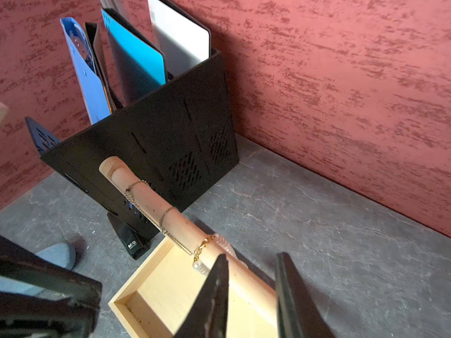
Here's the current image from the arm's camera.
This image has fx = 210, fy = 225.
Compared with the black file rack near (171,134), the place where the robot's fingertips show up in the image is lower.
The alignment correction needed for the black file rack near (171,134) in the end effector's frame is 5.0 in left and 1.7 in down.
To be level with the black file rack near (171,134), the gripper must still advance 9.4 in.
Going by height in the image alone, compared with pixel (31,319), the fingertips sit higher.
